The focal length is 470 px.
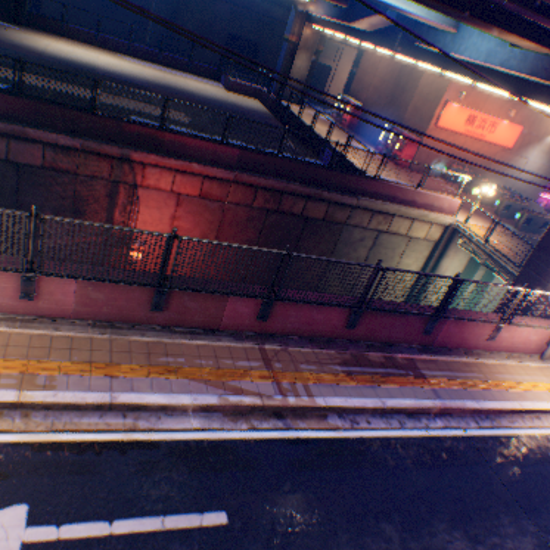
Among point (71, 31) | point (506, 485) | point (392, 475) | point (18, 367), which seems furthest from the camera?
point (71, 31)

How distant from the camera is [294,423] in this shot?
8989mm

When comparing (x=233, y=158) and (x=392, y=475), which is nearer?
(x=392, y=475)

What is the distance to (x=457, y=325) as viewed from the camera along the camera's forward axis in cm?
1256

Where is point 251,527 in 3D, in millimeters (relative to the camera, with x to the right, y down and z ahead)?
(-351, 3717, 6941)

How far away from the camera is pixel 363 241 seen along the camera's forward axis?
2371cm

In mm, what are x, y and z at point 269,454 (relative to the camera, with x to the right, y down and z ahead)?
(-107, 3124, 8181)

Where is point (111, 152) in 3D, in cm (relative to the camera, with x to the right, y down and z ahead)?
(-619, -462, 1771)

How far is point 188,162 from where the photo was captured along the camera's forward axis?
18768mm

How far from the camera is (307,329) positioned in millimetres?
11102

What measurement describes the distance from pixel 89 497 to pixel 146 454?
108 centimetres

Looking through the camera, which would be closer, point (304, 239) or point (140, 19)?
point (304, 239)

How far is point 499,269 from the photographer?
72.8 ft

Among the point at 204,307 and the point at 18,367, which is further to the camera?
the point at 204,307

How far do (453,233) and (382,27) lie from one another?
12.7m

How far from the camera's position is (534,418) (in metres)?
11.8

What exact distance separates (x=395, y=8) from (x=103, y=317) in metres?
16.8

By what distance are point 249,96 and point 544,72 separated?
24.7 m

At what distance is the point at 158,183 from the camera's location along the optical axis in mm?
19053

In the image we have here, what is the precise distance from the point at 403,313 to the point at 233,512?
632 centimetres

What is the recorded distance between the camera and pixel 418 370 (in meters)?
11.6

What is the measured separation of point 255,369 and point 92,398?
328cm

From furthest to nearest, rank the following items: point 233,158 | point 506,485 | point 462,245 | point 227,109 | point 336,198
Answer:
point 227,109
point 462,245
point 336,198
point 233,158
point 506,485
